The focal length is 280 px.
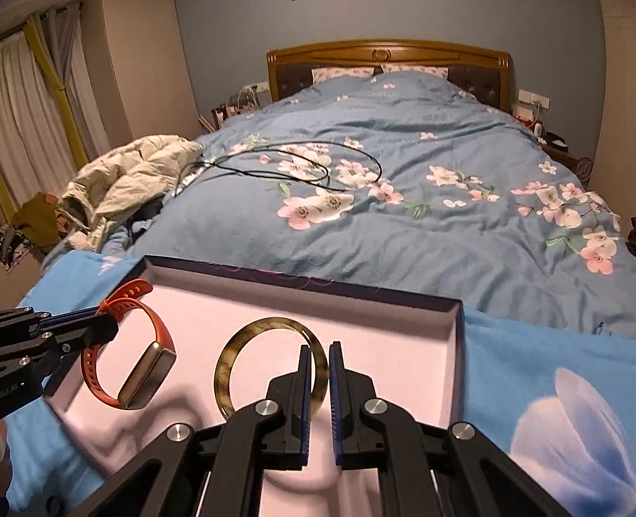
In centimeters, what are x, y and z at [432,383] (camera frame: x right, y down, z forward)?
(7.4, 7.9, 15.8)

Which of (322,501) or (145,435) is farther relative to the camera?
(145,435)

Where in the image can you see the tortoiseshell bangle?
(242, 357)

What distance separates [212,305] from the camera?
0.23 metres

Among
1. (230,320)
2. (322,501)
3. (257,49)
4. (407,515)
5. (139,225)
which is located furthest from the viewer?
(257,49)

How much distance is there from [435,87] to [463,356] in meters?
1.73

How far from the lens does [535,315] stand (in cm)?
28.4

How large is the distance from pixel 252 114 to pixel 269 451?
1783 mm

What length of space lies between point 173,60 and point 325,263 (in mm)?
2823

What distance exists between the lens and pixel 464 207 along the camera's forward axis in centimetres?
50.1

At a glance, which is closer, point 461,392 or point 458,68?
point 461,392

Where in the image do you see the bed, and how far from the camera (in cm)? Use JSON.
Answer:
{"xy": [408, 222], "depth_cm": 49.2}

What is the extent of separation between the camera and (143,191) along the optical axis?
68.1 cm

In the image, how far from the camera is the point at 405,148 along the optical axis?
2.614 feet

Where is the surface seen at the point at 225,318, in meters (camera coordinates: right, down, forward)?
(-0.076, 0.049, 0.221)

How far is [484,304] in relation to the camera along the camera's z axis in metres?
0.30

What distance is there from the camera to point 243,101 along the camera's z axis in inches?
86.55

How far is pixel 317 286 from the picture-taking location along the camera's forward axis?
0.672 ft

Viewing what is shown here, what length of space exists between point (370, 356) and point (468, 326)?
3.03 inches
